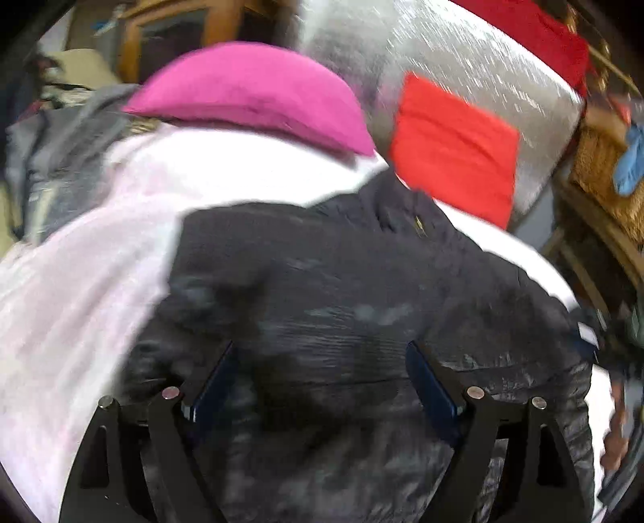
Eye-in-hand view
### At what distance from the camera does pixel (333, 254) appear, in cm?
18.7 centimetres.

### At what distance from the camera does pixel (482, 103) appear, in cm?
46.8 centimetres.

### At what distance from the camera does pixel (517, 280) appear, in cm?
25.2 centimetres.

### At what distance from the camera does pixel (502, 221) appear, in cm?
51.5 centimetres.

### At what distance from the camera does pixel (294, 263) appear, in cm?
17.2 centimetres.

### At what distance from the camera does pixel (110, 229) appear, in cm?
22.8 centimetres.

